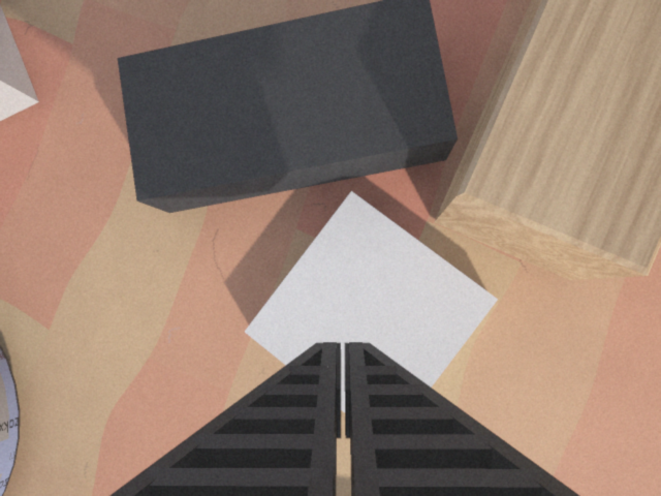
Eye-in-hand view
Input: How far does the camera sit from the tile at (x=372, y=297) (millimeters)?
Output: 133
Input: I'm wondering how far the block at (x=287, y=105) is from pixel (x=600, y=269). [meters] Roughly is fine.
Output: 0.08
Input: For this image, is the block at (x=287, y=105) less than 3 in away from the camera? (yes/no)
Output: no
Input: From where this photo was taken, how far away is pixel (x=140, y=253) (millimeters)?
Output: 148
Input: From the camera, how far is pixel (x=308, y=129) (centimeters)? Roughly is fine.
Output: 13
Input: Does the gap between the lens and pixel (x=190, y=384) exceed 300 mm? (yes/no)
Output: no
